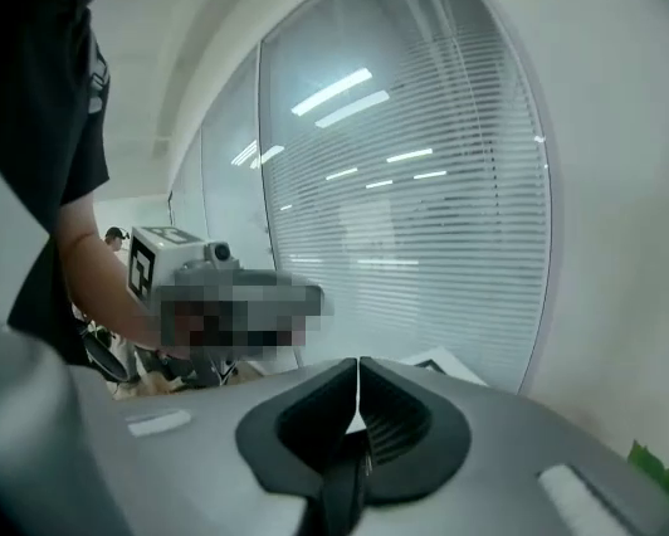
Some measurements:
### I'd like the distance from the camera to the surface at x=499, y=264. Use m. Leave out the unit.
0.435

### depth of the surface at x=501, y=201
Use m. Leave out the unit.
0.396

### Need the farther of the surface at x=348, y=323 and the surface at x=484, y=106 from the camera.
surface at x=348, y=323

